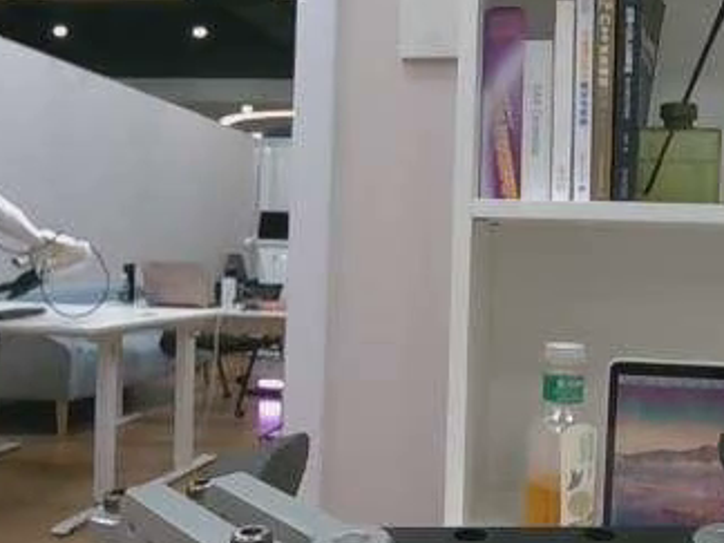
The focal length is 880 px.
> What is the depth value of pixel (215, 291)?
5354 millimeters
> Looking at this photo, what's the depth of pixel (305, 343)?
1148 millimeters
> Camera distance of pixel (313, 130)?
1137 millimeters
> Pixel (150, 287) — depth?
4893 millimeters
> Estimate the real-world distance between pixel (313, 130) and pixel (380, 450).
419 millimeters
> Okay, pixel (448, 12) versus pixel (237, 5): which one's closer to the camera?
pixel (448, 12)
